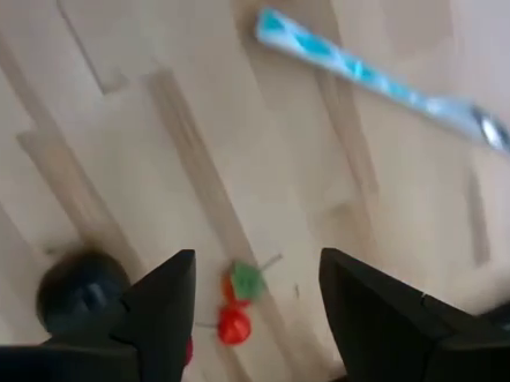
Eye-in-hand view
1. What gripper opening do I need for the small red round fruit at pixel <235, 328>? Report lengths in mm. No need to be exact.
About 23 millimetres, judging by the image.
